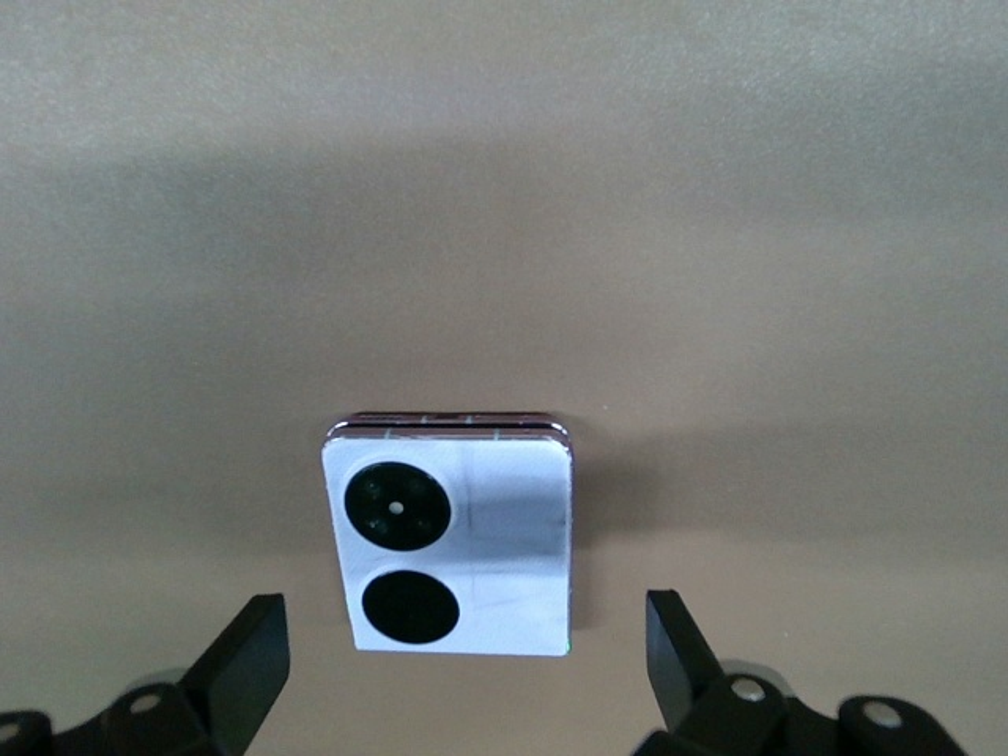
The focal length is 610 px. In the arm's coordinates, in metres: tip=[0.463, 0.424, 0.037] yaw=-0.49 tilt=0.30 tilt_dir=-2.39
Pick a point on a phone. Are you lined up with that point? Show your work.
Phone: at (452, 503)
Spot straight below the gripper: (477, 554)
Gap right in the image ≈ -0.007 m
Gap up in the image ≈ 0.018 m
Image right, in the arm's axes = (cos(yaw), sin(yaw)) = (cos(-0.49), sin(-0.49)) = (0.882, -0.471)
Image up, in the arm's axes = (-sin(yaw), cos(yaw)) = (0.471, 0.882)
Move = gap right × image right + gap up × image up = -0.007 × (0.882, -0.471) + 0.018 × (0.471, 0.882) = (0.002, 0.019) m
Goal = tip + move = (0.463, 0.424) + (0.002, 0.019) = (0.465, 0.443) m
Distance to move = √(0.002² + 0.019²) = 0.019 m
Lined up (within 0.02 m)? 0.019 < 0.02, so yes
